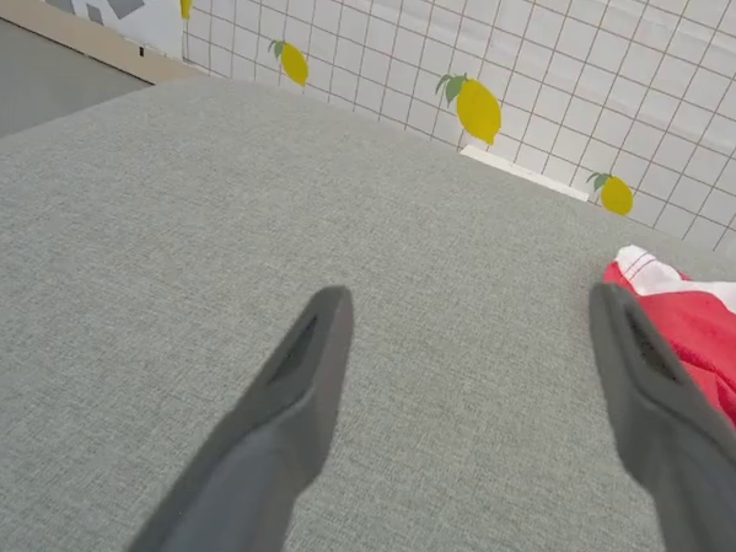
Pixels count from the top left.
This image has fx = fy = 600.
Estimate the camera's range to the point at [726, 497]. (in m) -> 0.064 m.
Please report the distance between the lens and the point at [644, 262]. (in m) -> 0.332 m.
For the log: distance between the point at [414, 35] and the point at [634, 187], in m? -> 0.386 m.
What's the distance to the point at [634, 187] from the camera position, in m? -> 0.831 m.
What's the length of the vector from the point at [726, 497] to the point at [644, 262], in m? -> 0.294 m.
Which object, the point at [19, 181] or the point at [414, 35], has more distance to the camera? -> The point at [414, 35].
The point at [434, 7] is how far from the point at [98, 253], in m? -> 0.689 m.
